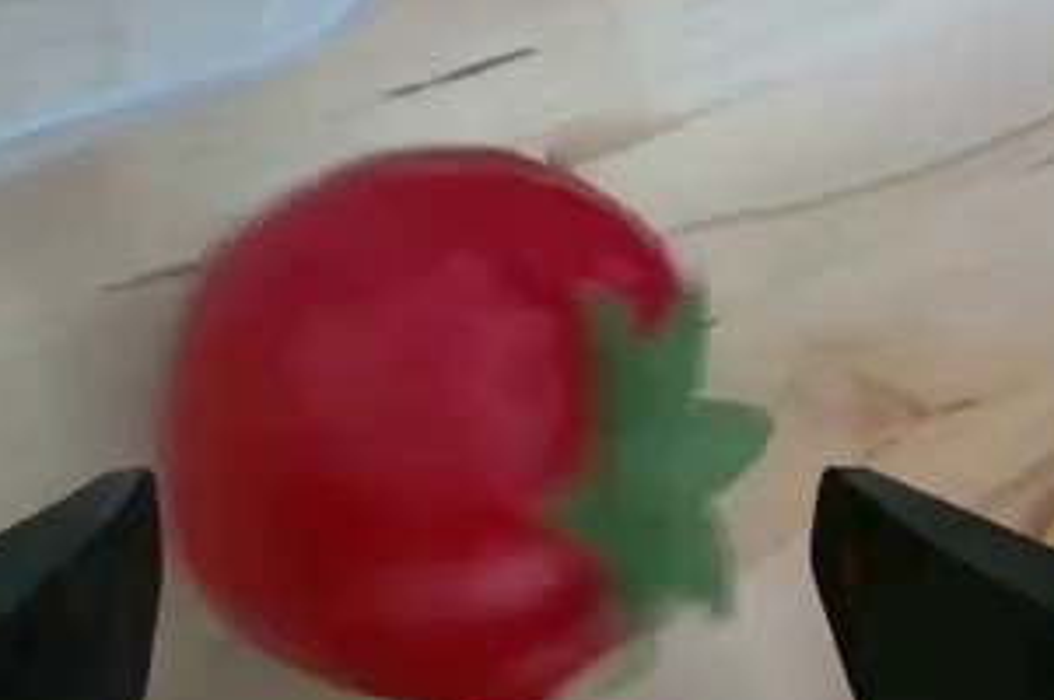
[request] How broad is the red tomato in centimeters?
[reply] 6.7 cm wide.
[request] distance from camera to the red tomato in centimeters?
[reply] Maybe 11.5 cm.
